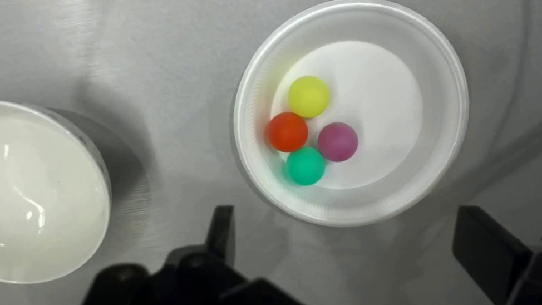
**Question:** Depth estimate for pixel (511,31), please. In metres, please. Use a full sentence.
**Answer:** The distance between the lens and pixel (511,31) is 0.399 metres.

**Question:** Tell me the distance between the camera and pixel (354,219). In metres, please. Use a full sentence.
**Answer:** Looking through the camera, pixel (354,219) is about 0.426 metres away.

**Question:** At what distance from the camera does pixel (265,173) appear? In metres, please. Use a full sentence.
**Answer:** From where the picture was taken, pixel (265,173) is about 0.410 metres away.

**Question:** how far away is pixel (64,210) from the camera in this shot
In metres, please. Use a full sentence.
**Answer:** Pixel (64,210) lies at roughly 0.424 metres from the camera.

**Question:** Camera distance of pixel (537,279)? In metres, please. Use a full sentence.
**Answer:** The camera sees pixel (537,279) at a depth of 0.101 metres.

